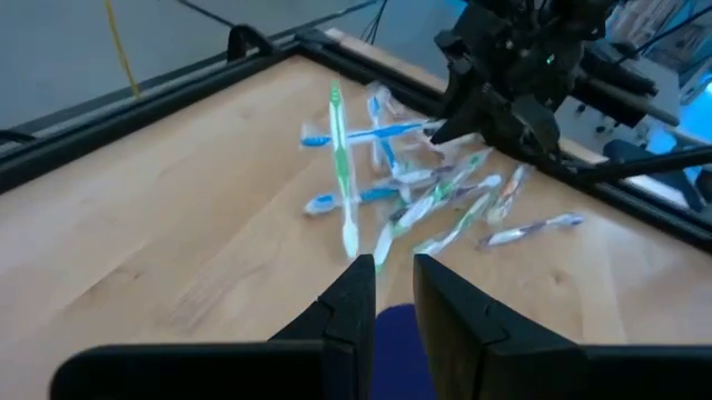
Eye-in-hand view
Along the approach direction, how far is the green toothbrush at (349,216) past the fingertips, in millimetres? Estimated 226 mm.
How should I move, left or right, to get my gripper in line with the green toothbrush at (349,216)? From what I can see, left.
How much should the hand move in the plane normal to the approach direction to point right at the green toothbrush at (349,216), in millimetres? Move the gripper 20 mm to the left and 75 mm down.
